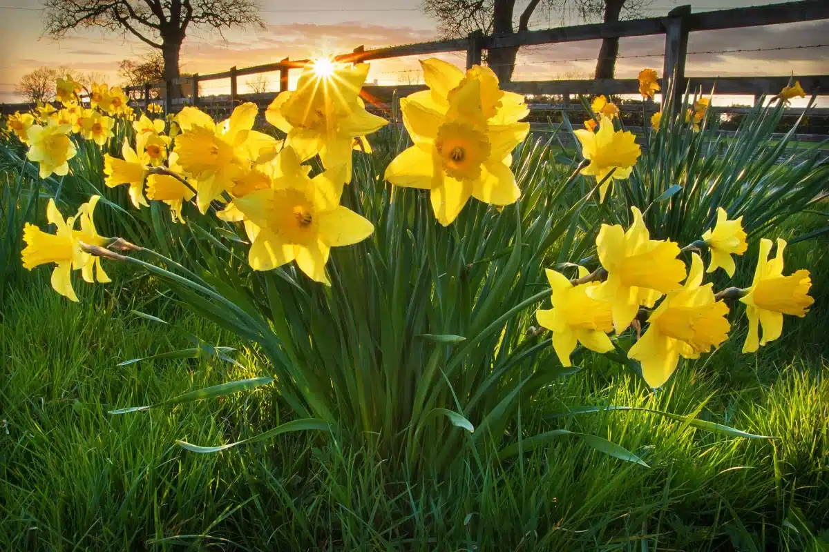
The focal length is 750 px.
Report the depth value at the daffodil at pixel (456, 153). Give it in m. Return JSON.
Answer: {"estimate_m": 0.463}
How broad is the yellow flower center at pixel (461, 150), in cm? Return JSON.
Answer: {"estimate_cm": 3.8}
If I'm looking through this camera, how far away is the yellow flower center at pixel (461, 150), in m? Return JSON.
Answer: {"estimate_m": 0.463}
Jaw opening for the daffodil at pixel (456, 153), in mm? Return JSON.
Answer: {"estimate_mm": 84}
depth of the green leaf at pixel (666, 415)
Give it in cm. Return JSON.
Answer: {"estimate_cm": 59.5}
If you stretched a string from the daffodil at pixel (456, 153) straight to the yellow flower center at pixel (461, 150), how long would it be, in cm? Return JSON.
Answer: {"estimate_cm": 0.4}
